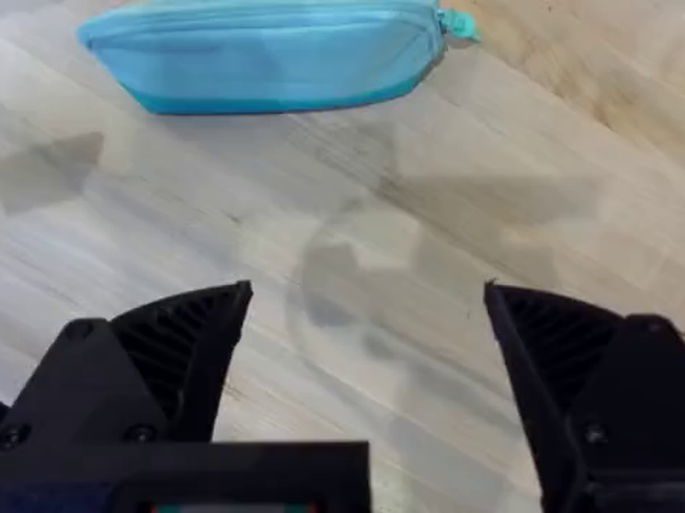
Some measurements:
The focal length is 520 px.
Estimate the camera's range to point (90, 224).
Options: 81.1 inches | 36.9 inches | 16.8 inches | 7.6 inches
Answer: 16.8 inches
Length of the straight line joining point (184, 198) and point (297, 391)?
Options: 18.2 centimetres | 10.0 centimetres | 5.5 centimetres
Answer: 18.2 centimetres
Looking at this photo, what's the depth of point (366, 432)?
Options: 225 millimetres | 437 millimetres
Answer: 437 millimetres
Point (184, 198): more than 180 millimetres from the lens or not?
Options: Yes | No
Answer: Yes
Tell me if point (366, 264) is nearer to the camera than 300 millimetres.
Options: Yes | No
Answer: No
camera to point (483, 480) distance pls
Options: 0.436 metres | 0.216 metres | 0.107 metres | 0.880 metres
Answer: 0.436 metres
